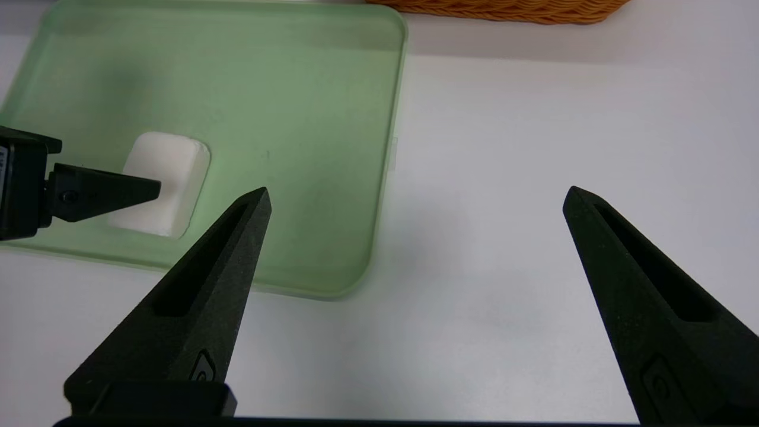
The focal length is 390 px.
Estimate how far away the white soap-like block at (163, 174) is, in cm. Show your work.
Real span ≈ 8.4 cm
Endpoints: (146, 232), (175, 135)
Span in pixels = √((175 - 146)² + (232 - 135)²) = 101 px
Distance from the camera = focal length · real span / span in pixels = 390 · 8.4 / 101 = 32.4 cm
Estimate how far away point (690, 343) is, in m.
0.067
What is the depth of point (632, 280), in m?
0.083
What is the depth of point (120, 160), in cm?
35.2
